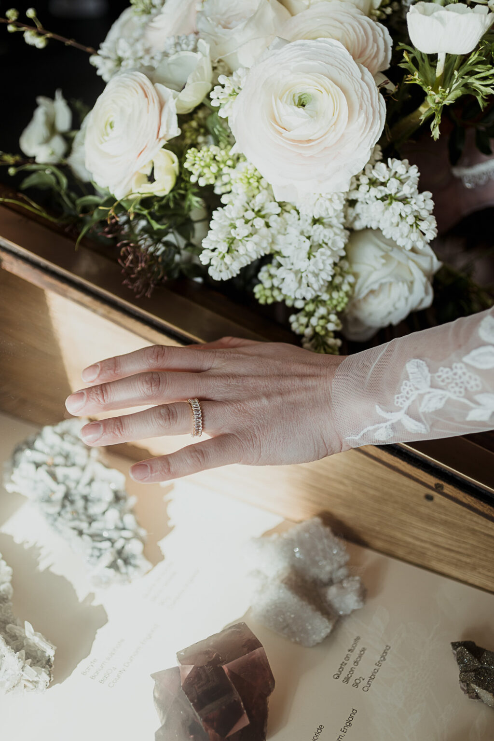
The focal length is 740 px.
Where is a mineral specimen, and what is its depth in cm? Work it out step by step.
Pixel: (81, 501)
Edges: (33, 436), (135, 577)
Apparent size = sqrt((135 - 33)^2 + (577 - 436)^2) = 174 px
Physical size: about 11.5 cm
Depth = focal length * physical size / apparent size = 740 * 11.5 / 174 = 48.9 cm
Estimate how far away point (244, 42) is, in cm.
49.6
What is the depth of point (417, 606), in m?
0.480
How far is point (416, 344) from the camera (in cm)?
45.1
